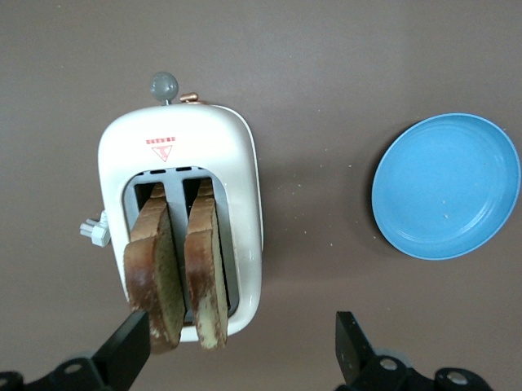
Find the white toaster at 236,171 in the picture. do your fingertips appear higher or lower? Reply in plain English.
The fingertips are lower in the picture.
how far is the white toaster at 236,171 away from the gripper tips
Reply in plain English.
approx 13.4 cm
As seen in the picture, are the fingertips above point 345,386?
yes
